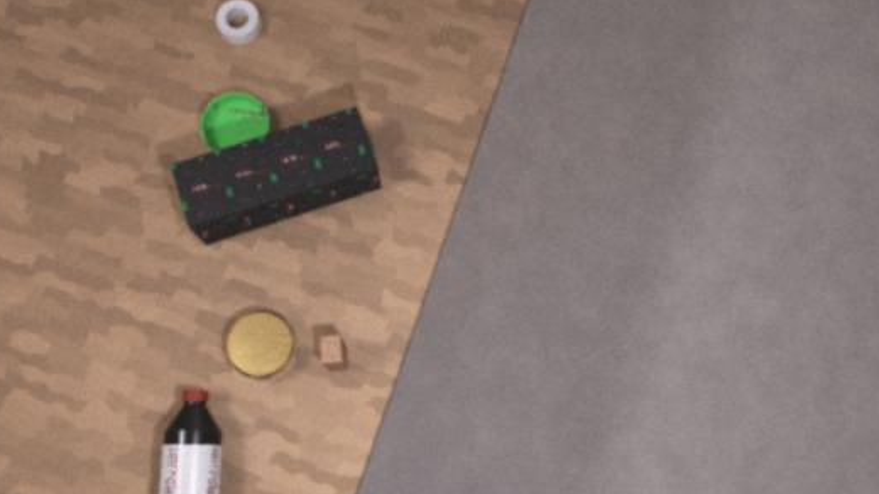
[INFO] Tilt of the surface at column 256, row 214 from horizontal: 89 deg
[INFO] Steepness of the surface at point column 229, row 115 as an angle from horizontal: 1 deg
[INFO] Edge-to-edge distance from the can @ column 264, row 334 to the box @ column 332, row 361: 36 mm
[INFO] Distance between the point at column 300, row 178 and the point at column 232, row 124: 167 mm
